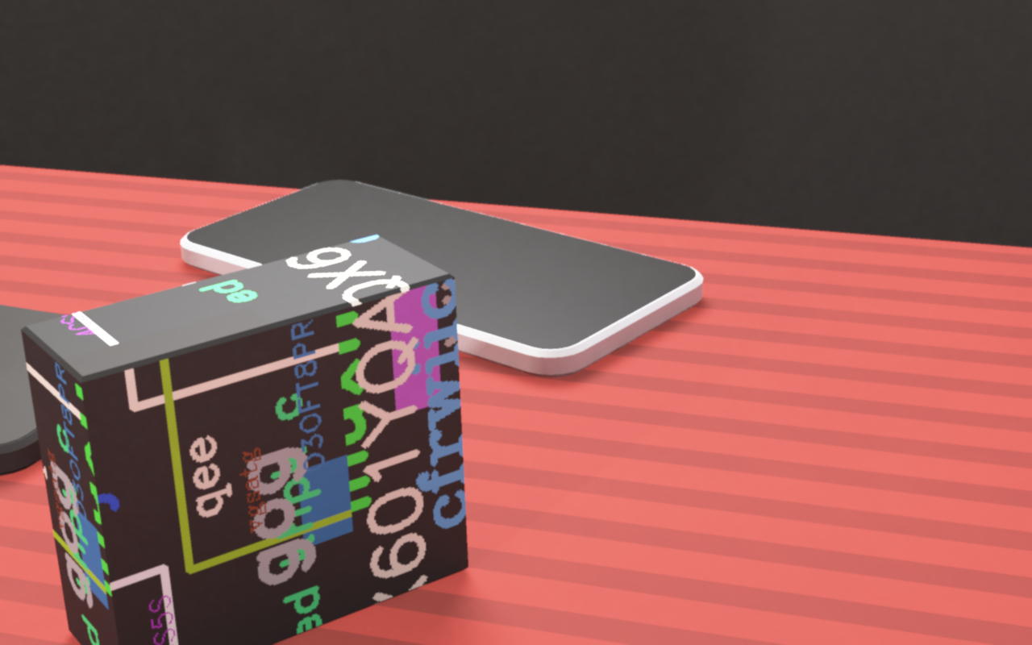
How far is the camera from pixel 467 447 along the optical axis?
0.417m

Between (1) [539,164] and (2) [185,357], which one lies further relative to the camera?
(1) [539,164]

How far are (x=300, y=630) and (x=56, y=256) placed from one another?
24.3cm

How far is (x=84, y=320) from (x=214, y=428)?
0.108ft

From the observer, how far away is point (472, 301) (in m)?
0.481

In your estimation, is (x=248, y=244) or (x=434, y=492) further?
(x=248, y=244)

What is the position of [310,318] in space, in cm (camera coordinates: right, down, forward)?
(-3.9, -0.1, 32.1)

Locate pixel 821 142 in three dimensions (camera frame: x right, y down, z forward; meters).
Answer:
(0.160, -0.094, 0.887)

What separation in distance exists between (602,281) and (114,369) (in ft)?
0.703

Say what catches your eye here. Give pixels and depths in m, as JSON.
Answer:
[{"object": "phone", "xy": [494, 264], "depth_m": 0.506}]

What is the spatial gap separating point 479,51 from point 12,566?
0.597m

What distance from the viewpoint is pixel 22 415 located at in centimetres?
42.2

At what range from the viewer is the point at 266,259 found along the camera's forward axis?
1.692 feet

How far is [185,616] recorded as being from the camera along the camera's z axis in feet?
1.068

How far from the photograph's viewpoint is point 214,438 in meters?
0.317

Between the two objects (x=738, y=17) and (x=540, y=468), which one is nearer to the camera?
(x=540, y=468)

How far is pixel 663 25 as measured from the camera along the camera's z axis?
889mm

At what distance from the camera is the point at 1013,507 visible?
38.2 cm
